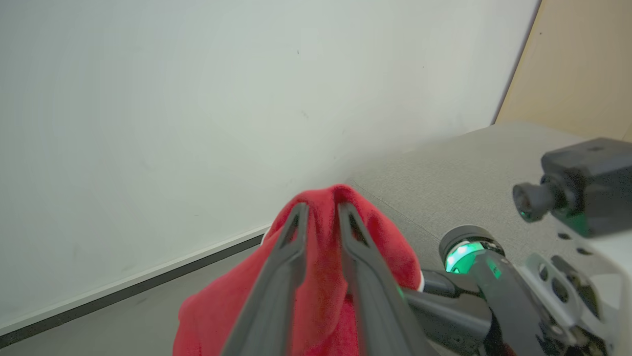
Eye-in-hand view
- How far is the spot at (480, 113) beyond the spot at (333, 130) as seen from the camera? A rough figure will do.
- Roughly 22 in
